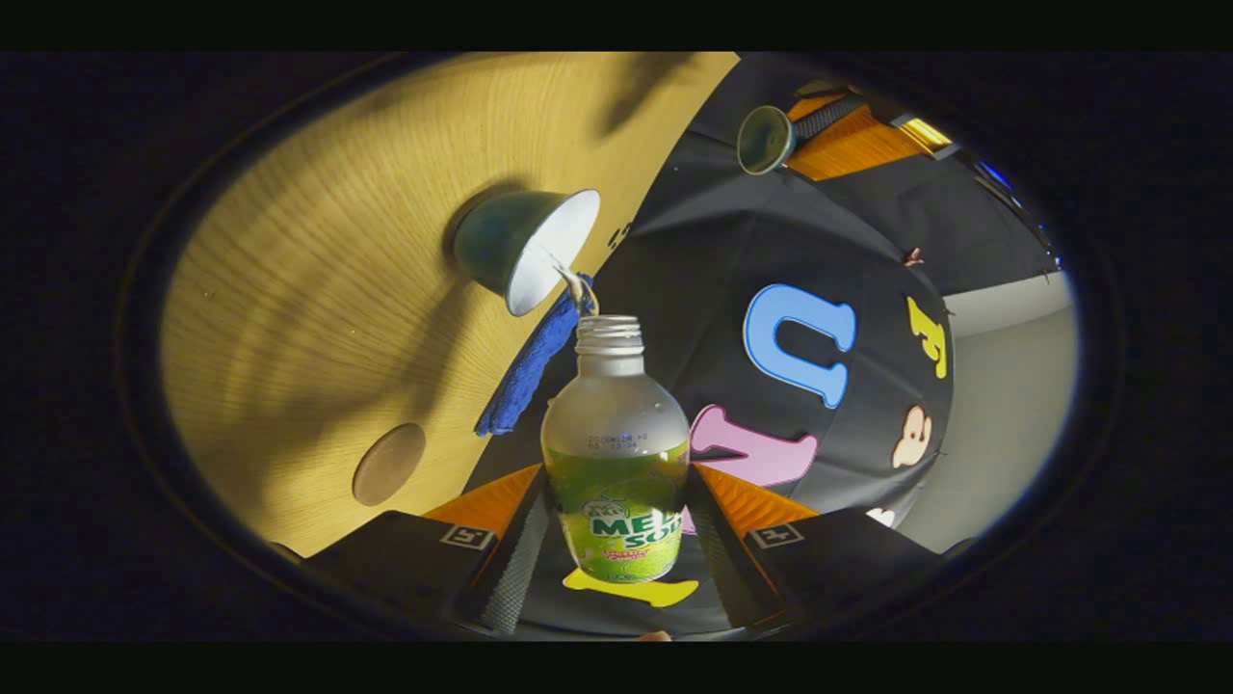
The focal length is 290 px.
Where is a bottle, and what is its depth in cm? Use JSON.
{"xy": [614, 435], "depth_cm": 10.6}
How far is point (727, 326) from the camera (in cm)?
58.4
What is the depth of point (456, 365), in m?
0.232
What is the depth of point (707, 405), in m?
0.548
